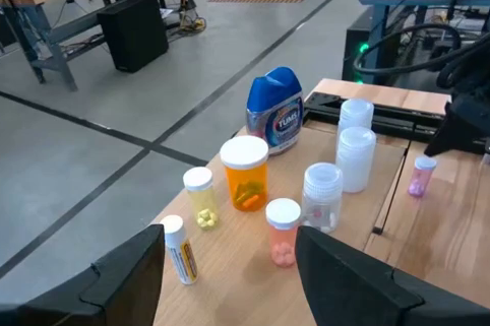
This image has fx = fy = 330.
[request] Considering only the image's vertical axis, to reach the blue-capped bottle at pixel x=276, y=106, which way does the pink medicine bottle at pixel x=282, y=210 need to move?
[reply] up
[request] Would a rightward motion of the gripper carry it away from the pink medicine bottle at pixel x=282, y=210?
[reply] No
[request] Answer left or right: which side of the hand is the blue-capped bottle at pixel x=276, y=106 on in the photo?
[reply] right
